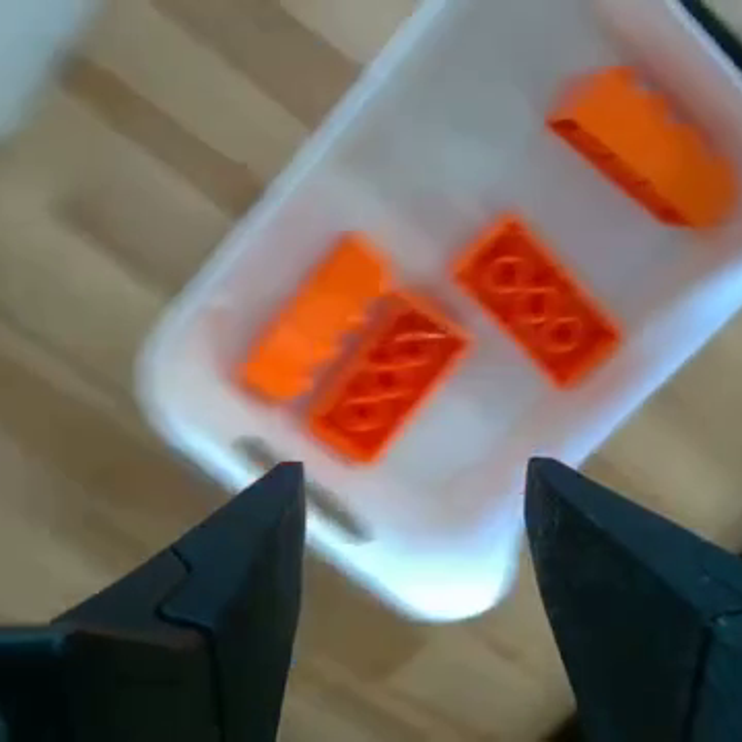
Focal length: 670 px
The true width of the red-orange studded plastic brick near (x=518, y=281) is 1.2 inches.
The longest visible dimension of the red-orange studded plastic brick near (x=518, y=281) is 2.7 inches.
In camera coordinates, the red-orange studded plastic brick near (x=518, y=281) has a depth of 9.6 inches.
